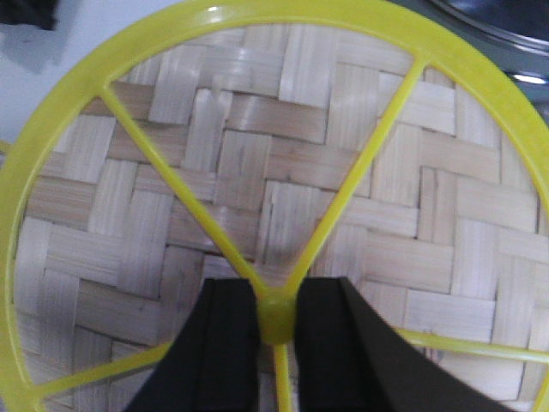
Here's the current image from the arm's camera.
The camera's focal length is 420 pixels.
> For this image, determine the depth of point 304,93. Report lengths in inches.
Around 5.8 in
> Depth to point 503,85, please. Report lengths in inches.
Around 6.2 in
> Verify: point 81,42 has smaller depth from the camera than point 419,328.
No
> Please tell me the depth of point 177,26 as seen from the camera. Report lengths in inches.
Around 6.2 in
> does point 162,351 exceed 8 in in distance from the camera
No
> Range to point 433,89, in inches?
Around 6.2 in
